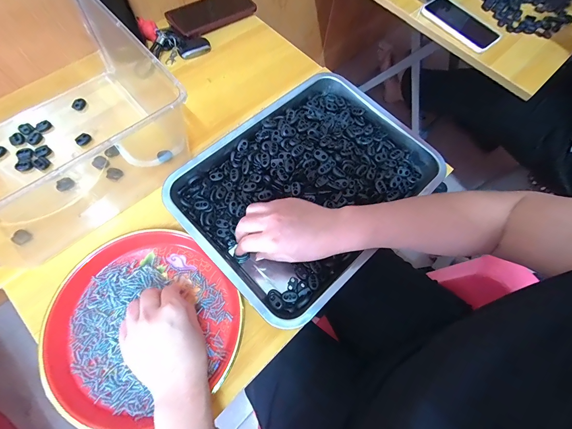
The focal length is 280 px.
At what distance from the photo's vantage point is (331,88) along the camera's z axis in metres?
0.510

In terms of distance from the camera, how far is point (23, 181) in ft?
1.413

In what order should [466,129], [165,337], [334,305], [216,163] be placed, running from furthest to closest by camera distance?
[466,129] → [334,305] → [216,163] → [165,337]

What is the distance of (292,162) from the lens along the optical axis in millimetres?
400

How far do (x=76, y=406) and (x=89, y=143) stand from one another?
372 mm

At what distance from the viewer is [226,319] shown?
1.183ft

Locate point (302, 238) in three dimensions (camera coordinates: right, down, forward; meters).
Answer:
(0.018, 0.026, 0.310)

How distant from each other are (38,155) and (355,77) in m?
1.539

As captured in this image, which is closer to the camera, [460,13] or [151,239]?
[151,239]

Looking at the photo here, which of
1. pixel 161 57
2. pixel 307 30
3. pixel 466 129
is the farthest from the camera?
pixel 466 129

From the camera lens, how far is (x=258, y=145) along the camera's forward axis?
43.2 cm

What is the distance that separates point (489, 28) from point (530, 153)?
40.6cm

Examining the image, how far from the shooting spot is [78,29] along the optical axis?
52.7cm

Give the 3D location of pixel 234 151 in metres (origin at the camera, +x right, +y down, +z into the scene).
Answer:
(-0.080, -0.099, 0.443)

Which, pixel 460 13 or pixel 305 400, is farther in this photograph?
pixel 460 13

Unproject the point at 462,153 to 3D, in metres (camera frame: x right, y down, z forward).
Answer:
(0.826, -0.284, 1.333)

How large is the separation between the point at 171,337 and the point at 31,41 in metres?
0.579

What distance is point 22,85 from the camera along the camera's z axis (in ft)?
1.686

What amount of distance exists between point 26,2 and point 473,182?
1628 millimetres

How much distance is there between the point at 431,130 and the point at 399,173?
41.75 inches

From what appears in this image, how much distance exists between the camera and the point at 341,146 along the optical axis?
428 millimetres

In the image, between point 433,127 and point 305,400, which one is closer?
point 305,400

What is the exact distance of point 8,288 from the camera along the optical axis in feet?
1.226
